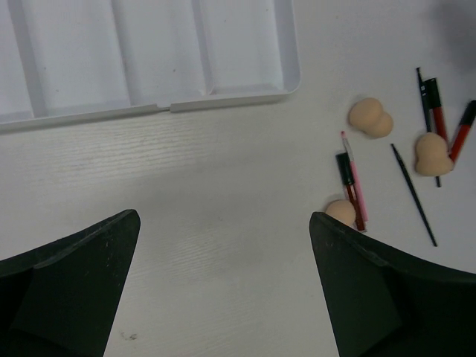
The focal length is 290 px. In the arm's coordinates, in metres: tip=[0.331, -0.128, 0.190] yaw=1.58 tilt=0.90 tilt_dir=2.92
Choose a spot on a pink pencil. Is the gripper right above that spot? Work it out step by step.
Pink pencil: pixel (343, 133)
Where the gripper would land: (186, 196)
Offset right in the image ≈ 0.188 m
Offset up in the image ≈ 0.074 m
Image right, in the arm's axes = (cos(yaw), sin(yaw)) = (cos(1.58), sin(1.58)) = (-0.009, 1.000)
Image up, in the arm's axes = (-sin(yaw), cos(yaw)) = (-1.000, -0.009)
Move = offset right × image right + offset up × image up = 0.188 × (-0.009, 1.000) + 0.074 × (-1.000, -0.009) = (-0.076, 0.187) m
Goal = tip + move = (0.331, -0.128) + (-0.076, 0.187) = (0.255, 0.059) m
Distance to move = √((-0.076)² + 0.187²) = 0.202 m
Lined up (within 0.02 m)? 0.202 ≥ 0.02, so no
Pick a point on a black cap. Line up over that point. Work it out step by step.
Black cap: pixel (343, 158)
Where the gripper would land: (186, 196)
Offset right in the image ≈ 0.184 m
Offset up in the image ≈ 0.043 m
Image right, in the arm's axes = (cos(yaw), sin(yaw)) = (cos(1.58), sin(1.58)) = (-0.009, 1.000)
Image up, in the arm's axes = (-sin(yaw), cos(yaw)) = (-1.000, -0.009)
Move = offset right × image right + offset up × image up = 0.184 × (-0.009, 1.000) + 0.043 × (-1.000, -0.009) = (-0.045, 0.184) m
Goal = tip + move = (0.331, -0.128) + (-0.045, 0.184) = (0.286, 0.056) m
Distance to move = √((-0.045)² + 0.184²) = 0.189 m
Already lined up (within 0.02 m)? 0.189 ≥ 0.02, so no
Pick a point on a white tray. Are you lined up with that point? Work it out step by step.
White tray: pixel (85, 59)
Where the gripper would land: (186, 196)
Offset right in the image ≈ -0.098 m
Offset up in the image ≈ 0.132 m
Image right, in the arm's axes = (cos(yaw), sin(yaw)) = (cos(1.58), sin(1.58)) = (-0.009, 1.000)
Image up, in the arm's axes = (-sin(yaw), cos(yaw)) = (-1.000, -0.009)
Move = offset right × image right + offset up × image up = -0.098 × (-0.009, 1.000) + 0.132 × (-1.000, -0.009) = (-0.131, -0.099) m
Goal = tip + move = (0.331, -0.128) + (-0.131, -0.099) = (0.200, -0.227) m
Distance to move = √((-0.131)² + (-0.099)²) = 0.164 m
Lined up (within 0.02 m)? 0.164 ≥ 0.02, so no
